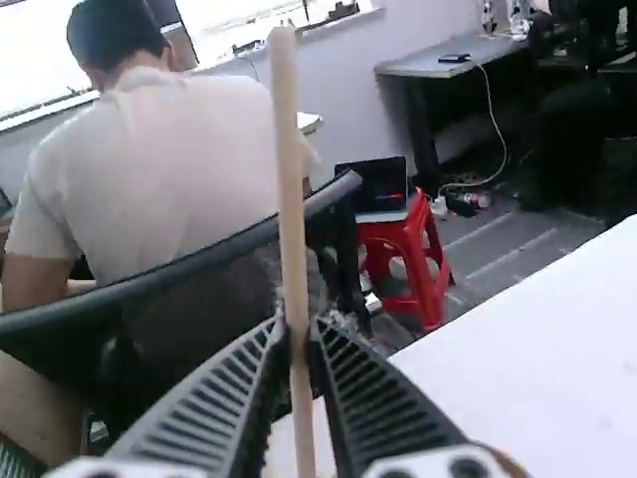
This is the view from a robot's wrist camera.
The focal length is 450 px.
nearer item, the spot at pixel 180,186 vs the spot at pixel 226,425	the spot at pixel 226,425
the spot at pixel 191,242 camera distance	26.3 inches
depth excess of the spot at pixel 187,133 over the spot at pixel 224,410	22.7 inches
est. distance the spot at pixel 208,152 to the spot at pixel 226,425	24.4 inches
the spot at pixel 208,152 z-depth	26.2 inches
